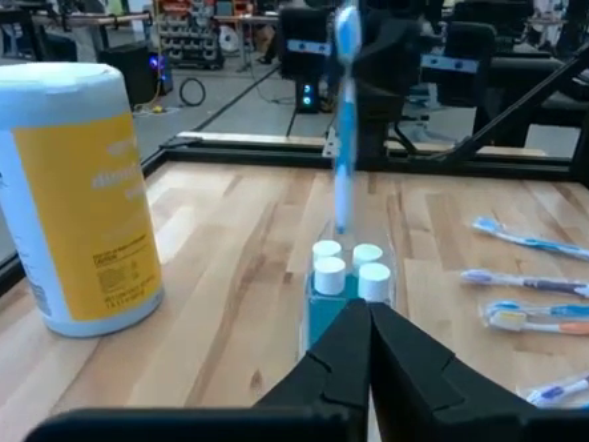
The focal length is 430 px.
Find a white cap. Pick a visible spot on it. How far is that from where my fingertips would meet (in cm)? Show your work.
Where the fingertips would meet: pixel (368, 319), depth ≈ 11.0 cm
White cap: pixel (329, 266), depth ≈ 32.0 cm
Ahead = object depth − fingertip depth = 32.0 − 11.0 = 21.0 cm
Right of the fingertips ≈ -1.0 cm
Down from the fingertips ≈ -0.2 cm
Total distance = √(ahead² + right² + down²) = √(21.0² + (-1.0)² + (-0.2)²) = 21.0 cm
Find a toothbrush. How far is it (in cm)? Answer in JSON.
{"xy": [485, 225], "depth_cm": 58.2}
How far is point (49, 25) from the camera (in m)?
3.580
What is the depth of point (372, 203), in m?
0.645
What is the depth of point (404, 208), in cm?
63.3
